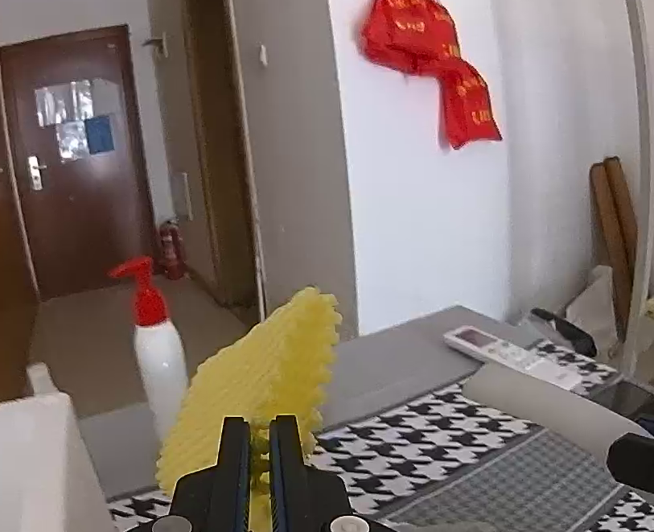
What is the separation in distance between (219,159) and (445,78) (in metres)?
1.608

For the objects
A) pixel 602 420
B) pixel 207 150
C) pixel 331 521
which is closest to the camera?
pixel 331 521

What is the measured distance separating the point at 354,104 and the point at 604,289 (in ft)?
4.685

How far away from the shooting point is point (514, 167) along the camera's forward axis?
1814 mm

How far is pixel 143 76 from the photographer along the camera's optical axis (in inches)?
136.32

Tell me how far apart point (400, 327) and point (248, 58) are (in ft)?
5.281

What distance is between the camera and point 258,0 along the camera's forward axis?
172.0 centimetres

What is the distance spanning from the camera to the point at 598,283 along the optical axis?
1.982 meters

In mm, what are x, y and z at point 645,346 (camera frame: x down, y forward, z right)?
(228, 1325, 1023)

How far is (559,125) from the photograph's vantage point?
1.920 m

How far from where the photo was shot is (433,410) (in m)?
0.489

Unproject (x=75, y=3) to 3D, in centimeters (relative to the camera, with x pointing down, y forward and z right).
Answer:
(-208.1, 307.3, -184.4)

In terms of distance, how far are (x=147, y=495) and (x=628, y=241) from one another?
2442 millimetres

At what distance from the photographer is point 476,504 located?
1.152 ft

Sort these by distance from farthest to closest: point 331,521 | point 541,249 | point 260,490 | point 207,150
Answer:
point 207,150
point 541,249
point 260,490
point 331,521

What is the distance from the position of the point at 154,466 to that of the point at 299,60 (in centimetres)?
143.9

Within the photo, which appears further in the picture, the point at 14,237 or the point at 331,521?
the point at 14,237

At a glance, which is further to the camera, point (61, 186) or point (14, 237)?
point (61, 186)

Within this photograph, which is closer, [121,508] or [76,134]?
[121,508]

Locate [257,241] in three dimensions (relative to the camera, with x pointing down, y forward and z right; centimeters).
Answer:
(-11.2, 227.6, -32.2)

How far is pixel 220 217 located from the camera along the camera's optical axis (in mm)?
2856

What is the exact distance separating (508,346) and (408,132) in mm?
1105

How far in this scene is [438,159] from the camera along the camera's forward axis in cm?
162.0
